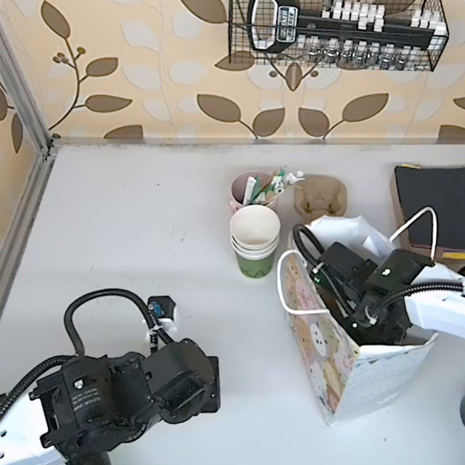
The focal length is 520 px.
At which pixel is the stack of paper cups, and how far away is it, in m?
(254, 232), 0.967 m
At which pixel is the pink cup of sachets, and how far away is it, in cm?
(247, 187), 90.0 cm
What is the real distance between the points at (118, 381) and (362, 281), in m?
0.32
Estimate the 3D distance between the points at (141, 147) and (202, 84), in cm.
22.2
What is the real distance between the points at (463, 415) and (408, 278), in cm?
38.8
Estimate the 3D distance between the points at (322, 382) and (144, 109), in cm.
72.5
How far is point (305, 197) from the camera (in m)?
1.08
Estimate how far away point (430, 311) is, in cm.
56.4
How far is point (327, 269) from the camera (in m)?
0.68
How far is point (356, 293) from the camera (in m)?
0.66
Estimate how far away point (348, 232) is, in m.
0.79
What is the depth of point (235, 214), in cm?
91.7
